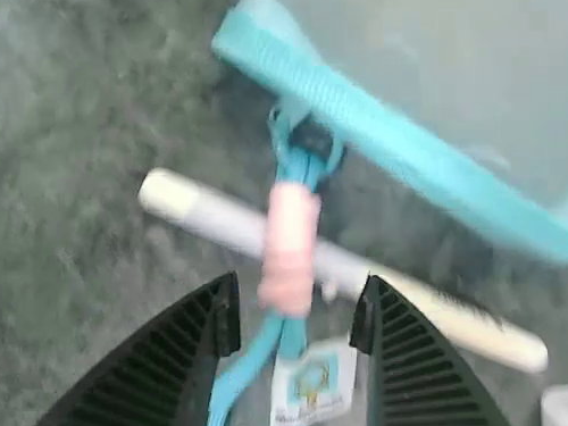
**Question:** How far does the camera sit from the point at [503, 130]? (in millimetres)
**Answer:** 160 mm.

**Question:** How far does the camera sit from the point at [495, 291]? (in millimetres)
**Answer:** 172 mm.

**Question:** How far does the camera sit from the point at [422, 365]? (in millimetres)
**Answer:** 99 mm.

**Question:** How far does the camera sit from the point at [509, 140]? (in millimetres)
**Answer:** 161 mm.

**Question:** How far does the camera sit from the point at [222, 327]? (in millimetres)
**Answer:** 120 mm.

**Question:** How far does the camera sit from the point at [322, 242]? (in millimetres)
**Answer:** 160 mm.

**Question:** What is the distance between the camera and the point at [497, 89]? (in millimetres)
**Answer:** 157 mm.

